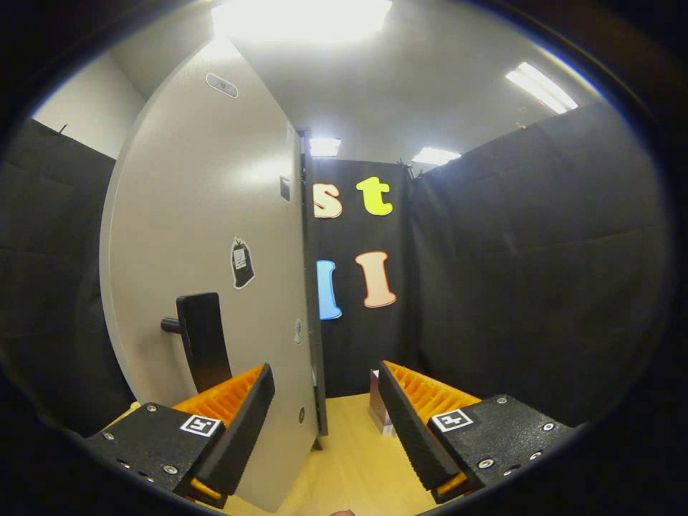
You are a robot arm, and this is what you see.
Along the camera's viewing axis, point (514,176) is 30.6 in out.
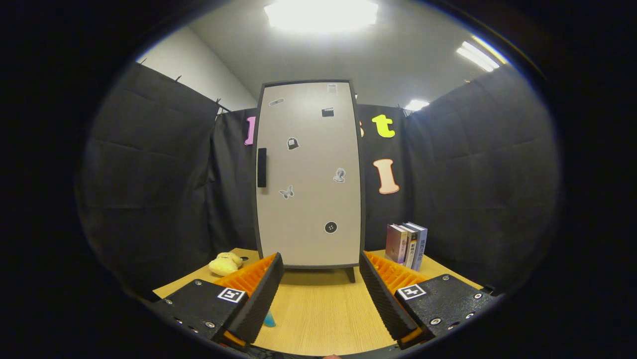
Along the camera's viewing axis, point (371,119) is 48.5 in out.
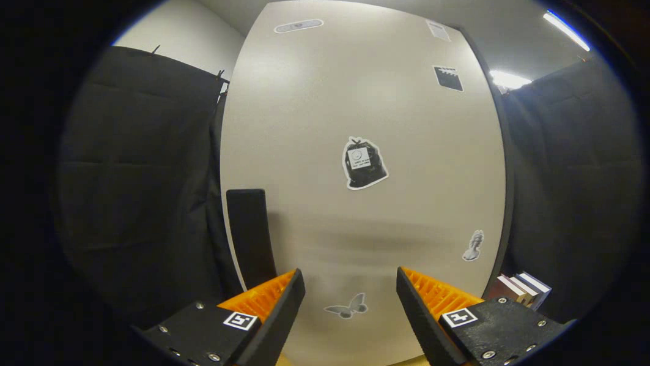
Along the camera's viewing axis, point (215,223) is 33.9 in out.
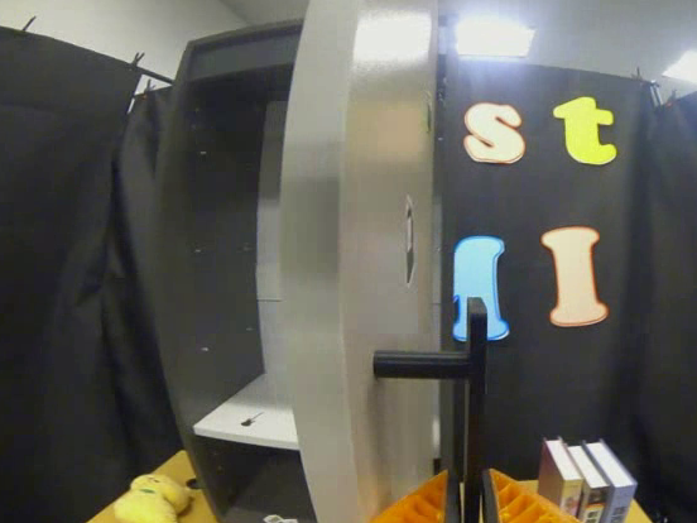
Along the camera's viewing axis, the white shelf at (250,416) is 23.1 in out.
